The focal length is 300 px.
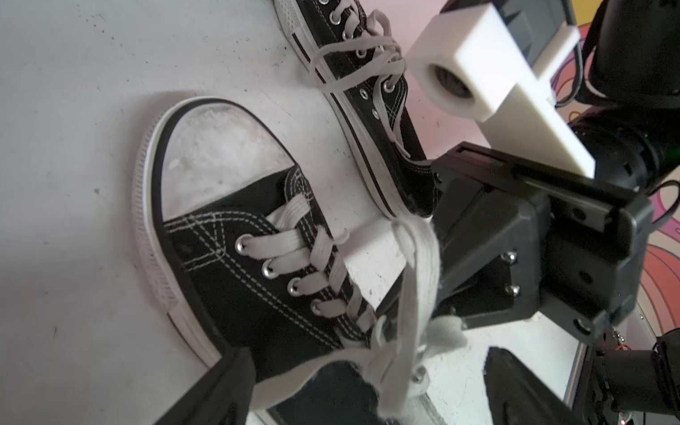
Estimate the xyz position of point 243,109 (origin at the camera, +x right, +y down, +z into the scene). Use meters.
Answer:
(-0.051, -0.052, 0.165)

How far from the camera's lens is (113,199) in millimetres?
156

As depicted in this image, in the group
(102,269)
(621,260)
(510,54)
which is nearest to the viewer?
(510,54)

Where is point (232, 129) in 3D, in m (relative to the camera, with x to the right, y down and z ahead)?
(-0.054, -0.040, 0.156)

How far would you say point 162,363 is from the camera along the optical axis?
14.9cm

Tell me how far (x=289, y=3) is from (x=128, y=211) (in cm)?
18.3

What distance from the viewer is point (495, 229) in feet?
0.406

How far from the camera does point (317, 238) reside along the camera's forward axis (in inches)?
6.04

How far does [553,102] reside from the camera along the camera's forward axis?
109mm

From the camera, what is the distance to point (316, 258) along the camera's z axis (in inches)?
6.01

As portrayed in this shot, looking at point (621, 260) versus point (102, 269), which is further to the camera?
point (102, 269)

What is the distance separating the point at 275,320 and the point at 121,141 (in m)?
0.117

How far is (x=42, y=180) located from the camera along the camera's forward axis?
144 mm

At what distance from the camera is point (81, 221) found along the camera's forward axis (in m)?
0.147

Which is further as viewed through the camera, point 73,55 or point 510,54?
point 73,55

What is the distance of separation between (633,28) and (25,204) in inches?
10.85

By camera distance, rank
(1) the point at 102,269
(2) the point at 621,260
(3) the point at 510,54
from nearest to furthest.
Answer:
(3) the point at 510,54 → (2) the point at 621,260 → (1) the point at 102,269

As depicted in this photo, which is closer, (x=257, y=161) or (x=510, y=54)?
(x=510, y=54)

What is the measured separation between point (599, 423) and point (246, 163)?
444 mm

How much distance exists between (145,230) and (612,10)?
234 mm

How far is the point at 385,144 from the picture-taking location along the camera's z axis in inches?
9.04

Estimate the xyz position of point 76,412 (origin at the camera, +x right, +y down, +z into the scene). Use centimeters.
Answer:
(-10.2, 7.2, 13.2)

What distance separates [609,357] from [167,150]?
0.510 metres
